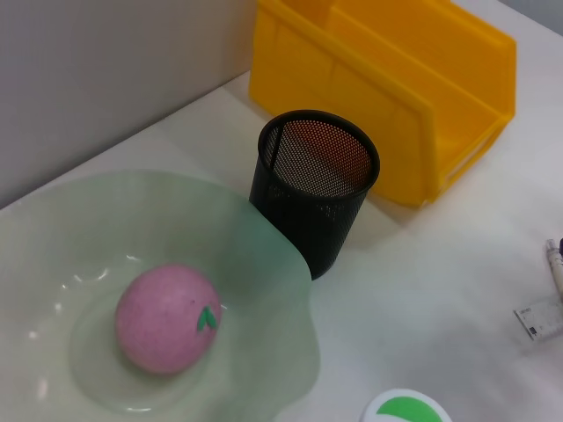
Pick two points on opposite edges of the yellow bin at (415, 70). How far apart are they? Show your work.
Real span ≈ 23.5 cm
Opposite edges: (258, 102), (515, 102)
Apparent span = 515 − 258 = 257 px
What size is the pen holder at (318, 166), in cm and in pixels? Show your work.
Real span ≈ 9.2 cm
Opposite edges: (280, 230), (338, 117)
Apparent span = √((338 − 280)² + (230 − 117)²) = 127 px
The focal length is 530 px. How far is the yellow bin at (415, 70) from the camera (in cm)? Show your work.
Distance from the camera = focal length × real span ÷ apparent span = 530 × 23.5 ÷ 257 = 48.5 cm
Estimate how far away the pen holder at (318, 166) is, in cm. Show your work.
Distance from the camera = focal length × real span ÷ apparent span = 530 × 9.2 ÷ 127 = 38.4 cm
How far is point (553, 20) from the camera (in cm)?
78.5
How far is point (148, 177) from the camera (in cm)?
38.2
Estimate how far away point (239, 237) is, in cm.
38.0
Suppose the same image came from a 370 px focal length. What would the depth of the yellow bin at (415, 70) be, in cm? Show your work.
Distance from the camera = focal length × real span ÷ apparent span = 370 × 23.5 ÷ 257 = 33.8 cm
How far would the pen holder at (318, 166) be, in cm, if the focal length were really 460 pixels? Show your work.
Distance from the camera = focal length × real span ÷ apparent span = 460 × 9.2 ÷ 127 = 33.3 cm
